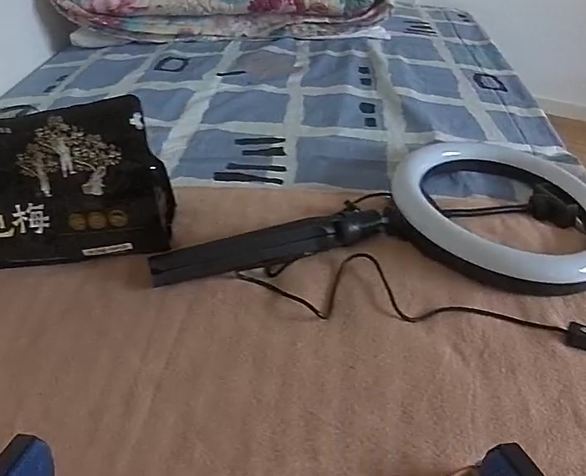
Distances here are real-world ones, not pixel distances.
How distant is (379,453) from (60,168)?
33.9 centimetres

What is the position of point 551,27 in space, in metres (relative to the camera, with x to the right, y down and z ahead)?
(0.801, -0.665, 1.359)

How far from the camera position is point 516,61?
1.451 m

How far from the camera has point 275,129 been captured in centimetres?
69.1

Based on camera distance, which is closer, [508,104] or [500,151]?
[500,151]

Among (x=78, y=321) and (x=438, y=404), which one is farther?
(x=78, y=321)

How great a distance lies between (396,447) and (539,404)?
0.385ft

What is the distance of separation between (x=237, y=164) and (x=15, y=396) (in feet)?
1.236

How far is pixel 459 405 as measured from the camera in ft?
1.104

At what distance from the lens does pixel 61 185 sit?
41.6 cm

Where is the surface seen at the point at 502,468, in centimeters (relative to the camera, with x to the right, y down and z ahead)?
(4.4, 4.6, 9.1)

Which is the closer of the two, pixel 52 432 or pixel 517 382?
pixel 52 432

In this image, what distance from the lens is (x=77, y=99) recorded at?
80.9cm

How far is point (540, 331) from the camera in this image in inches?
15.30

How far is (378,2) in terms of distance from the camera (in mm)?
967

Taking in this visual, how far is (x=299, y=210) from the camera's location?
51.0cm

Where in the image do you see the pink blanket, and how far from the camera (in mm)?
[342,420], 330 mm

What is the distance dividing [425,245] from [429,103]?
1.291 feet
